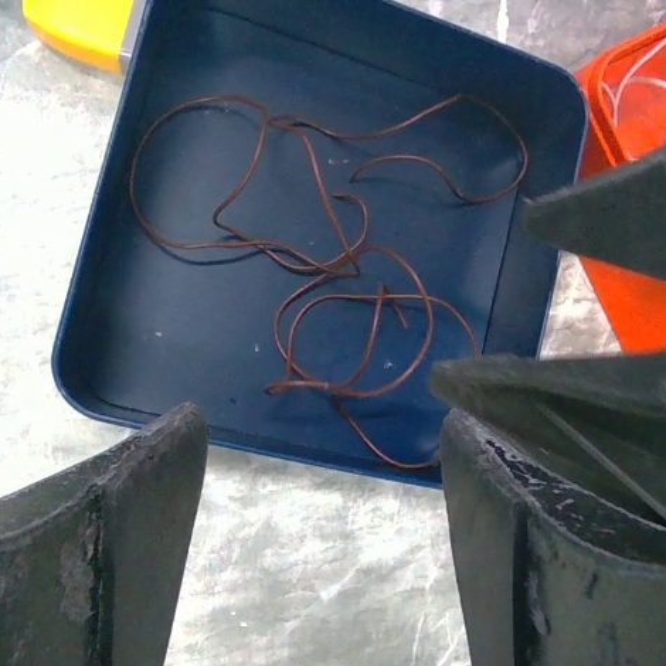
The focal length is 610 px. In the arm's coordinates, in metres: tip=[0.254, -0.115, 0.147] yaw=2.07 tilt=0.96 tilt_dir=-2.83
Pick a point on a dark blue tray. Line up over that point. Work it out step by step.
Dark blue tray: at (346, 63)
Where the gripper would land: (257, 393)
Gap right in the image ≈ 0.038 m
Gap up in the image ≈ 0.158 m
Image right, in the arm's axes = (cos(yaw), sin(yaw)) = (cos(2.07), sin(2.07)) = (-0.479, 0.878)
Image up, in the arm's axes = (-sin(yaw), cos(yaw)) = (-0.878, -0.479)
Move = gap right × image right + gap up × image up = 0.038 × (-0.479, 0.878) + 0.158 × (-0.878, -0.479) = (-0.157, -0.042) m
Goal = tip + move = (0.254, -0.115) + (-0.157, -0.042) = (0.097, -0.157) m
Distance to move = √((-0.157)² + (-0.042)²) = 0.163 m
Lined up before moving (within 0.02 m)? 0.163 ≥ 0.02, so no
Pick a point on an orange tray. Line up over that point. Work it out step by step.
Orange tray: at (663, 315)
Where the gripper would land: (257, 393)
Gap right in the image ≈ 0.187 m
Gap up in the image ≈ 0.039 m
Image right, in the arm's axes = (cos(yaw), sin(yaw)) = (cos(2.07), sin(2.07)) = (-0.479, 0.878)
Image up, in the arm's axes = (-sin(yaw), cos(yaw)) = (-0.878, -0.479)
Move = gap right × image right + gap up × image up = 0.187 × (-0.479, 0.878) + 0.039 × (-0.878, -0.479) = (-0.124, 0.146) m
Goal = tip + move = (0.254, -0.115) + (-0.124, 0.146) = (0.130, 0.031) m
Distance to move = √((-0.124)² + 0.146²) = 0.192 m
Lined up before moving (within 0.02 m)? 0.192 ≥ 0.02, so no
